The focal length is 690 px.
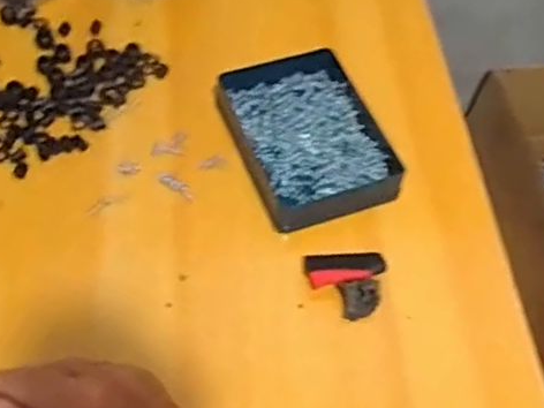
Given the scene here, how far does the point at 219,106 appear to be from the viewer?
0.589 metres

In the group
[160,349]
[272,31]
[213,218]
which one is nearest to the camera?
[160,349]

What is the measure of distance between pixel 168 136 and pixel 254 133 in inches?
2.76

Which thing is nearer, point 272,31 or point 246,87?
point 246,87

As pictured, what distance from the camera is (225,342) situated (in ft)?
1.572

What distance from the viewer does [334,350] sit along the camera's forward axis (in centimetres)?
47.9

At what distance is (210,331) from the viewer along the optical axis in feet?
1.586

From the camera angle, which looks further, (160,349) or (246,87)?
(246,87)

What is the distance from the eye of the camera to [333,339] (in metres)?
0.484

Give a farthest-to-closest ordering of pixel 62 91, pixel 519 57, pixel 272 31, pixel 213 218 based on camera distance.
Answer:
1. pixel 519 57
2. pixel 272 31
3. pixel 62 91
4. pixel 213 218

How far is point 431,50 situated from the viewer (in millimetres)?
672

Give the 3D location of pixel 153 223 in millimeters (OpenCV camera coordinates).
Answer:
(-90, 15, 525)

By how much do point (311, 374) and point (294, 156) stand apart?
0.178 m

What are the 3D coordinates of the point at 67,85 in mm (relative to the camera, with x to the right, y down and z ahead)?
(-174, -99, 592)

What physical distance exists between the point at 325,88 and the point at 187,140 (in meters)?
0.127

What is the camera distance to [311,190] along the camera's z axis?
0.539m

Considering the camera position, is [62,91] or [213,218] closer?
[213,218]

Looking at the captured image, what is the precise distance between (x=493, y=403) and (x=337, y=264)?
0.144 metres

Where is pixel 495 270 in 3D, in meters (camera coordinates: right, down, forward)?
(0.163, 0.049, 0.506)

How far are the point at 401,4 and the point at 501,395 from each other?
40.6 centimetres

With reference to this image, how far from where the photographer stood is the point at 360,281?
496 millimetres

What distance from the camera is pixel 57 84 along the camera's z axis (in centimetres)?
59.2

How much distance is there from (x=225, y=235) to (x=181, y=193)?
5.2 centimetres
